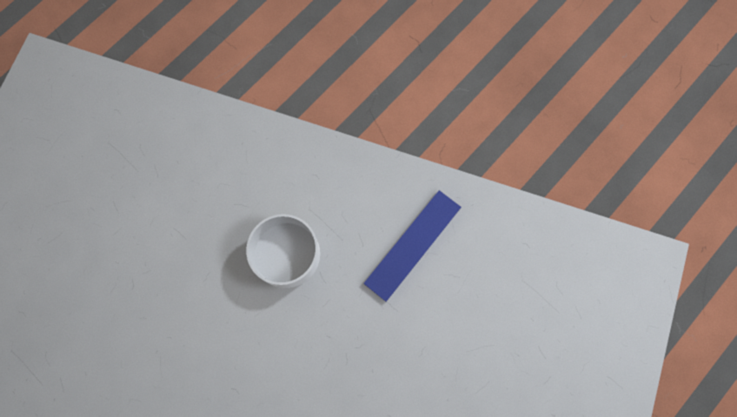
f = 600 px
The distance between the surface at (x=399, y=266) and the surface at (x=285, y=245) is 77 millimeters.
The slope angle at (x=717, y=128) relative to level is 0 deg.
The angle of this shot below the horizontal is 76 deg.
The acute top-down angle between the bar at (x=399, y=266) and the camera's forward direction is 40 deg.
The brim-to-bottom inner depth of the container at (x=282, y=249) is 20 millimeters.
